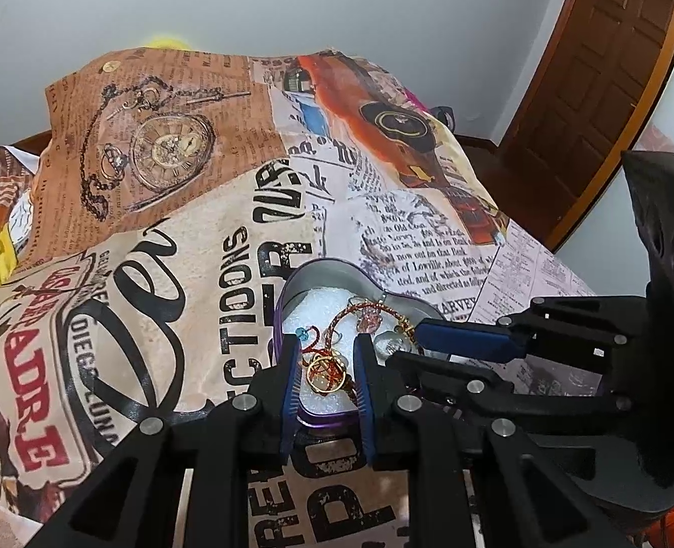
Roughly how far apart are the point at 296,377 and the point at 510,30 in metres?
2.108

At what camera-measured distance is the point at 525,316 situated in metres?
0.136

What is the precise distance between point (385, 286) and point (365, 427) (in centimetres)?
15.3

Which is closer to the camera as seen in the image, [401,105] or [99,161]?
[99,161]

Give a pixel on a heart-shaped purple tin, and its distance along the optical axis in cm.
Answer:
(329, 273), 19.1 cm

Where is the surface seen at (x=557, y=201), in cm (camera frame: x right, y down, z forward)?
(137.9, -43.7, 153.0)

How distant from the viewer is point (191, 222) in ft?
0.782

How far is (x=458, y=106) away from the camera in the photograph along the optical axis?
63.65 inches

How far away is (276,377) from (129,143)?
41.9cm

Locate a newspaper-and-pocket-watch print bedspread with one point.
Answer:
[168, 254]

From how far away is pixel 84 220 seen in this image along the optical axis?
307 mm

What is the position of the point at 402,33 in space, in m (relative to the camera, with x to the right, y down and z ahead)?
(0.325, -1.145, 1.131)

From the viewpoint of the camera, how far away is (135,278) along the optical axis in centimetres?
18.6

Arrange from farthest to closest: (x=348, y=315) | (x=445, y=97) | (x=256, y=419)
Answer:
(x=445, y=97), (x=348, y=315), (x=256, y=419)

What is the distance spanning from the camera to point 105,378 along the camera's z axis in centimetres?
13.9

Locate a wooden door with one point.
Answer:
(596,67)

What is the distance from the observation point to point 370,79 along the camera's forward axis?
1.890ft

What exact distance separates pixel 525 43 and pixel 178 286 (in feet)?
7.364

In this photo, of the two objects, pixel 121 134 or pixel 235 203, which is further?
pixel 121 134

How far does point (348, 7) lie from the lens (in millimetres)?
956
